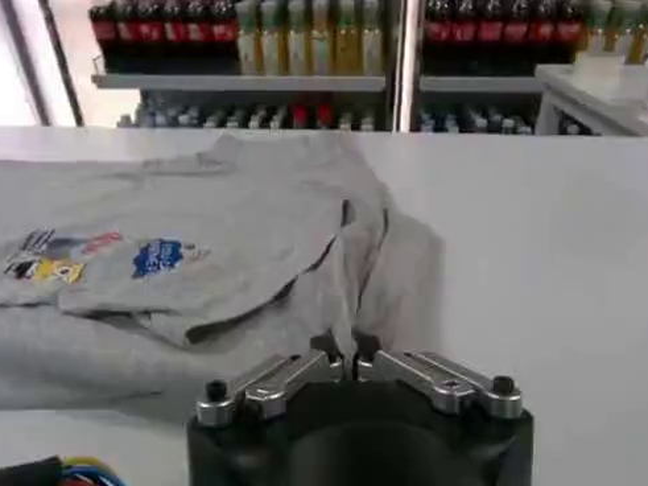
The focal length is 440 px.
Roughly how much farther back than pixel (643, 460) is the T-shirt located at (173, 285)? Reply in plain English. It's 94 mm deeper.
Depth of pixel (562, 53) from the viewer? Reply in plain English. It's 1225 mm away.
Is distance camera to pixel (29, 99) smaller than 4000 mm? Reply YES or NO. YES
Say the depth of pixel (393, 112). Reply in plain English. It's roughly 1229 mm from the lens.
